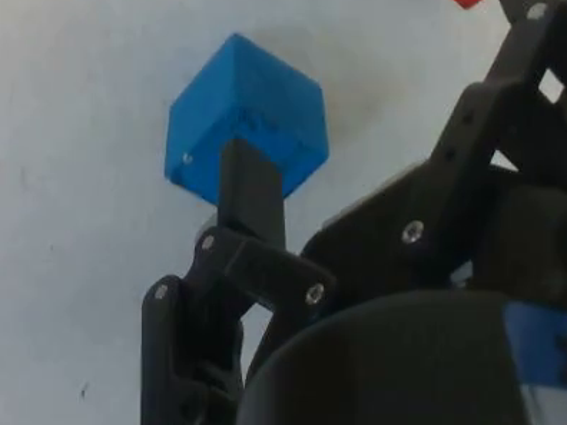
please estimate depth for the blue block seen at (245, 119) I'd estimate 33.4 centimetres.
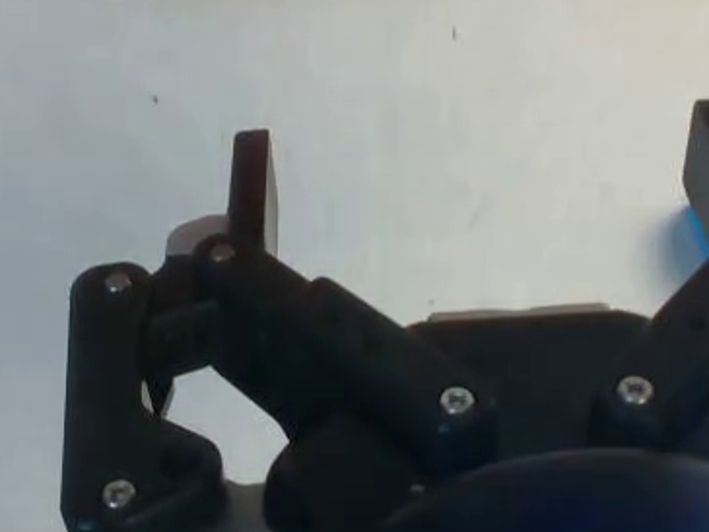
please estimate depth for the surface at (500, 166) I'd estimate 46.8 centimetres.
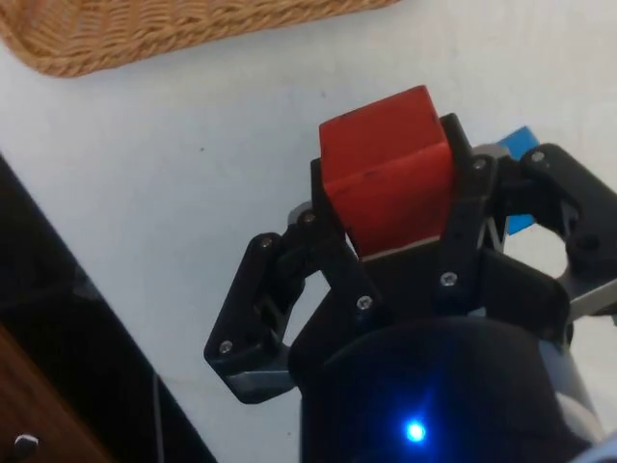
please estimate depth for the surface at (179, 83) I'd estimate 45.0 centimetres.
